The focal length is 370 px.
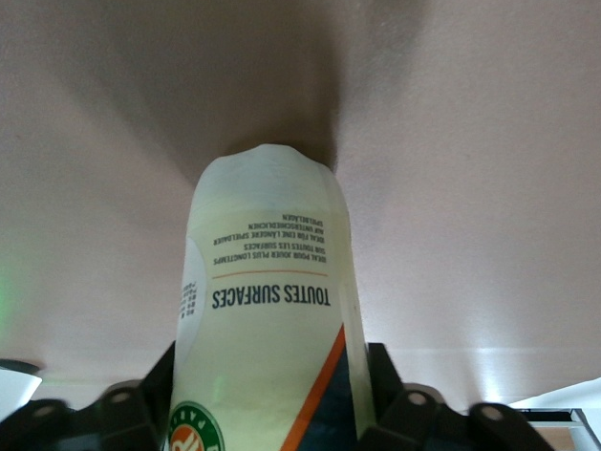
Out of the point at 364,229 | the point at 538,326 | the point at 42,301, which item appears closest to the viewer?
the point at 364,229

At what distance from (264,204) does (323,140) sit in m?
0.048

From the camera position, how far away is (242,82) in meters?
0.141

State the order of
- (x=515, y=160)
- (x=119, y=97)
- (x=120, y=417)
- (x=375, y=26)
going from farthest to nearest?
(x=515, y=160)
(x=119, y=97)
(x=375, y=26)
(x=120, y=417)

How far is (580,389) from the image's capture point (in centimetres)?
74.4

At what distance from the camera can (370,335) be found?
418 millimetres

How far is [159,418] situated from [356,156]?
132 mm

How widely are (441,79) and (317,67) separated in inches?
1.86

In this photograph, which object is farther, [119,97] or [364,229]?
[364,229]

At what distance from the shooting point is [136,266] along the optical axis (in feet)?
0.895

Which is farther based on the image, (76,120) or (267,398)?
(76,120)

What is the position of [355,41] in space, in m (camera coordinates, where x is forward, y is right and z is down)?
(0.127, 0.019, -0.063)

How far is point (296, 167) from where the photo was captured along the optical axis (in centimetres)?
15.2

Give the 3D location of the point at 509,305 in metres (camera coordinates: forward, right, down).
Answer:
(0.336, 0.192, 0.073)

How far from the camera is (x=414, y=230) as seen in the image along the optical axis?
9.01 inches

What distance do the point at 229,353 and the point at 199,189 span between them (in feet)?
0.241

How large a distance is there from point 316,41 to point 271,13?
17 mm

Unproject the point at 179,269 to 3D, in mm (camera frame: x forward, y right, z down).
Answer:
(279, -92, 34)

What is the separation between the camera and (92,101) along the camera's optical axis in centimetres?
14.8

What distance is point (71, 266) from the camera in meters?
0.275

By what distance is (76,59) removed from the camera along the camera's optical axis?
133mm

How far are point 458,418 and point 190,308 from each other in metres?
0.092

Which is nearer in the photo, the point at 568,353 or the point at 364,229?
the point at 364,229
